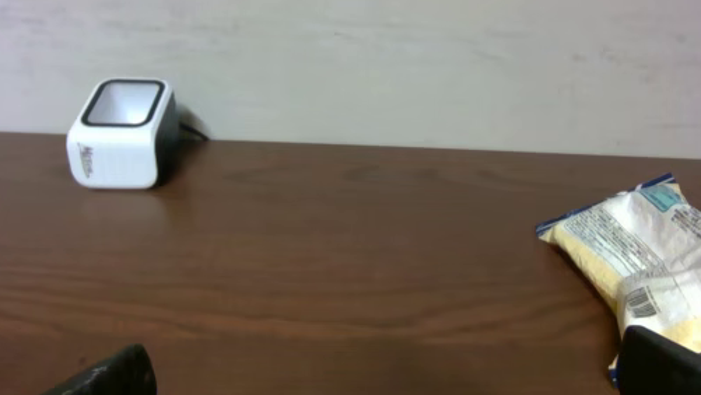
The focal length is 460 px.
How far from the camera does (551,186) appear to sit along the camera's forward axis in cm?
53.7

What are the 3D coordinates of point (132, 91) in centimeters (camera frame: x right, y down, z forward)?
(-23.9, -11.6, 51.3)

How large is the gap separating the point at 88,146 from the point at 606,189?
1.888 feet

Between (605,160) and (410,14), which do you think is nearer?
(410,14)

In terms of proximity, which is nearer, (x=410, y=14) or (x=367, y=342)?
(x=367, y=342)

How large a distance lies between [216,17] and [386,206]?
29.6 centimetres

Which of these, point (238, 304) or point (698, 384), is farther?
point (238, 304)

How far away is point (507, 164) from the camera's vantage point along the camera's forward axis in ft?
1.93

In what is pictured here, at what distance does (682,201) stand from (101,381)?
1.374 feet

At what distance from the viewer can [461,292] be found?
37.0cm

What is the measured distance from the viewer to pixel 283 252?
410 millimetres

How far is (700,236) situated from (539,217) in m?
0.17

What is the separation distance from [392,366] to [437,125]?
1.251 ft

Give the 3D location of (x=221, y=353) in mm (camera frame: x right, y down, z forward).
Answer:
(-87, 106, 309)

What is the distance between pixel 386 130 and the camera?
0.61 metres

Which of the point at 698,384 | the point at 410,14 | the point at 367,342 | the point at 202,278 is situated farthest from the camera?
the point at 410,14

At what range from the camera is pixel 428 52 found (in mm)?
561

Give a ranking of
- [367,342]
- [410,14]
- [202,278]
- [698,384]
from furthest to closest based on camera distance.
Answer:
[410,14], [202,278], [367,342], [698,384]

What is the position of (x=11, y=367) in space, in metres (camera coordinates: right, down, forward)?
(-0.216, 0.109, 0.296)

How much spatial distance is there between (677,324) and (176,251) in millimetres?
388

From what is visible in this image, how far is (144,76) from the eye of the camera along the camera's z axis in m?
0.57

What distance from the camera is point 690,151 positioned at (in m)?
0.62

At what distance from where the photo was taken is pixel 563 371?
0.980 ft
